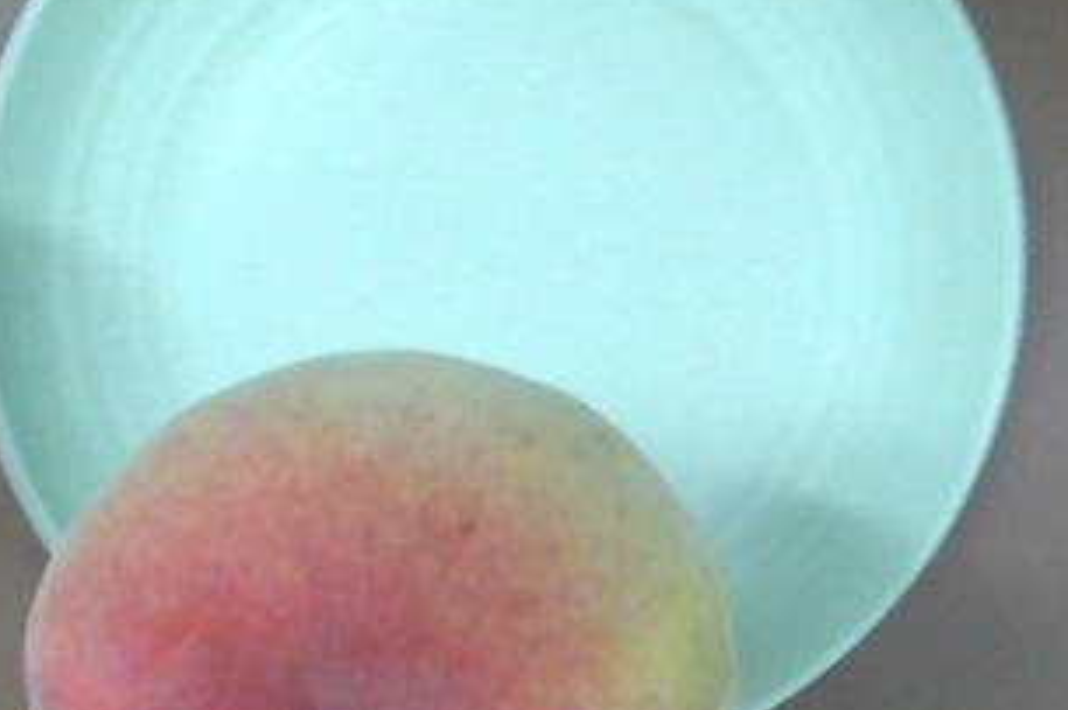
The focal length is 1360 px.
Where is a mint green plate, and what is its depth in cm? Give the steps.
Location: (509, 50)
Edge pixels: (2, 63), (1022, 313)
Apparent size = √((1022 - 2)² + (313 - 63)²) = 1050 px
True size ≈ 22.9 cm
Depth = focal length · true size / apparent size = 1360 · 22.9 / 1050 = 29.7 cm
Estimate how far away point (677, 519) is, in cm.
15.0
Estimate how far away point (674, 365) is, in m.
0.315
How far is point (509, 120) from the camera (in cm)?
31.0
